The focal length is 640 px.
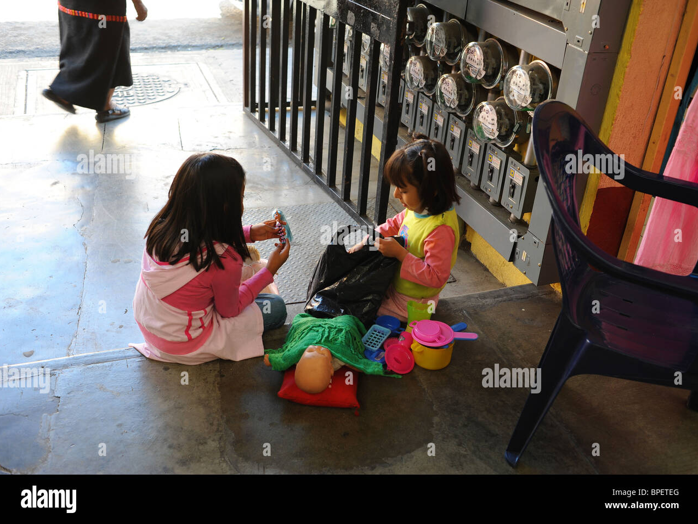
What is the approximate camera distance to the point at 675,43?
230cm

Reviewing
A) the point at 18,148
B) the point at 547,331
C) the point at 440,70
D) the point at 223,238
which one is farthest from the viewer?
the point at 18,148

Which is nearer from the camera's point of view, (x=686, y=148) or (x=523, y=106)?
(x=686, y=148)

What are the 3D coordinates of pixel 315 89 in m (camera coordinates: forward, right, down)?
(5.56, -0.30, -1.51)

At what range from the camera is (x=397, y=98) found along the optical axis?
3.03 m

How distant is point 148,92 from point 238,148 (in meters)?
1.41

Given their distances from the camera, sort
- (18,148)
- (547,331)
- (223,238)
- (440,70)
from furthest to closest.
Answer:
(18,148)
(440,70)
(547,331)
(223,238)

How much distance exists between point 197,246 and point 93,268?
132 cm

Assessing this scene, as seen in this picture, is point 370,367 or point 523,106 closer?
point 370,367

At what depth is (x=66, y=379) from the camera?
2.18 metres

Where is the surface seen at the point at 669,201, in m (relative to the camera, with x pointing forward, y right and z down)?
(2.19, 1.10, -0.21)

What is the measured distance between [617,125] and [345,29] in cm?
208

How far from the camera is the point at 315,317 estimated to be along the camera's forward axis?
2.42m

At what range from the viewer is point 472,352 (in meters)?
2.41

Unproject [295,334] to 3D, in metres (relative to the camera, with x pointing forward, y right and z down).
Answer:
(2.31, -0.19, 0.26)

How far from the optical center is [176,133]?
4662 millimetres

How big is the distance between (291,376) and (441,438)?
540mm

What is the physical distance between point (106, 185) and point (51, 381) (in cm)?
201

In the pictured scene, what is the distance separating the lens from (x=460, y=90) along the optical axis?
10.0ft

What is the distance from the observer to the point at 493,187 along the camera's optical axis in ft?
9.93

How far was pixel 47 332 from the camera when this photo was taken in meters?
2.67

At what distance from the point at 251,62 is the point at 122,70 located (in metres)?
0.97
